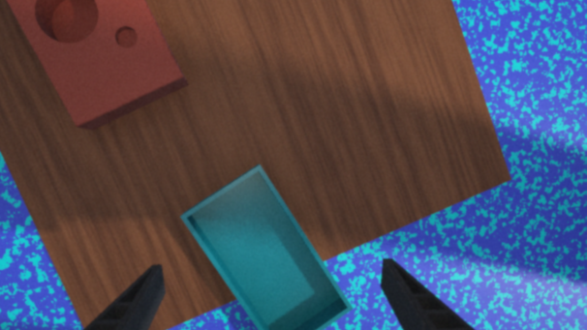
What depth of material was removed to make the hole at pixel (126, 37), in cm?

0.4

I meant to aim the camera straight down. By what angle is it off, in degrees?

9

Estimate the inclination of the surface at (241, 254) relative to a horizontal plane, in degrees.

0

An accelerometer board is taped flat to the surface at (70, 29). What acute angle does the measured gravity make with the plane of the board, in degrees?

90

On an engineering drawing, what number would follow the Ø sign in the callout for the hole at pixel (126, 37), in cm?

1.0

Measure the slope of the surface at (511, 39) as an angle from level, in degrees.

0

